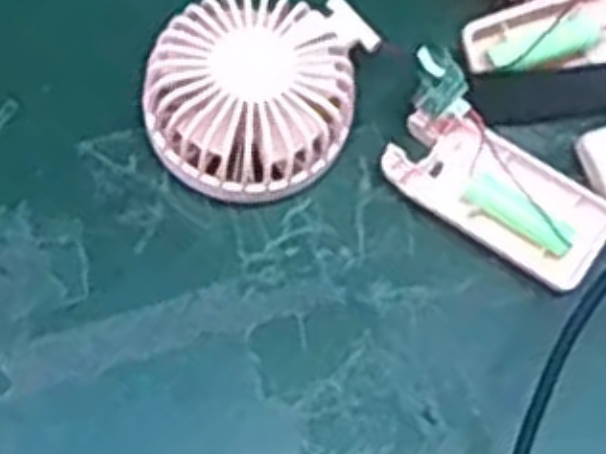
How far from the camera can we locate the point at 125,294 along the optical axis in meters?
0.499

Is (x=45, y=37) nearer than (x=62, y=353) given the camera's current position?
No

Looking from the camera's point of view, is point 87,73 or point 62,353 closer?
point 62,353

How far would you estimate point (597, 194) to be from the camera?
0.527 meters

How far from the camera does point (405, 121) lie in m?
0.542

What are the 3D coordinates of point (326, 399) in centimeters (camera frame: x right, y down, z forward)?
(0.9, 6.8, 48.9)

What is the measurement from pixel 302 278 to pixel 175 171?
0.069m

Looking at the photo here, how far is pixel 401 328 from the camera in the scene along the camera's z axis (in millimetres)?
506

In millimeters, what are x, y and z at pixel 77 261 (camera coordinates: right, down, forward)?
(-94, 15, 503)

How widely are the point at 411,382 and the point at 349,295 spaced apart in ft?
0.141

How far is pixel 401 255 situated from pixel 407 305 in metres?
0.022

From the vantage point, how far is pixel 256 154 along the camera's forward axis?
49.6 cm

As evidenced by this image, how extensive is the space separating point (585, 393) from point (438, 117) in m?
0.131

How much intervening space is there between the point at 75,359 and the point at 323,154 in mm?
131

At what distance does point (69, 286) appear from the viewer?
0.498 metres

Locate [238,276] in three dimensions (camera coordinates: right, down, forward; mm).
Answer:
(-27, 21, 508)

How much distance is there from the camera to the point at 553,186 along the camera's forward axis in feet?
1.733

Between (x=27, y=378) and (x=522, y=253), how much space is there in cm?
20.9

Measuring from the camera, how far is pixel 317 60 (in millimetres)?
510

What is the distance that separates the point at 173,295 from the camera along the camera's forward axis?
50.1cm
